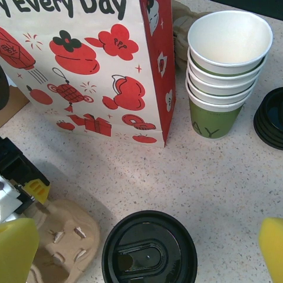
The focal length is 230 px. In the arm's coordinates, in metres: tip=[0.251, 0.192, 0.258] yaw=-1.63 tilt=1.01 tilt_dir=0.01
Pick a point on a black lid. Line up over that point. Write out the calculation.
Black lid: pixel (149, 250)
Where the gripper would land: (164, 259)
Error right in the picture ≈ -0.013 m
Error up in the picture ≈ 0.007 m
Picture right, in the arm's axes = (cos(yaw), sin(yaw)) = (cos(-1.63), sin(-1.63)) = (-0.059, -0.998)
Picture up, in the arm's axes = (-sin(yaw), cos(yaw)) = (0.998, -0.059)
Move = error right * picture right + error up * picture up = -0.013 * (-0.059, -0.998) + 0.007 * (0.998, -0.059) = (0.008, 0.013) m
Target = tip + move = (0.251, 0.192) + (0.008, 0.013) = (0.259, 0.205) m
Length of the move = sqrt(0.008^2 + 0.013^2) = 0.015 m
Lined up before moving (within 0.02 m)? 0.015 < 0.02, so yes
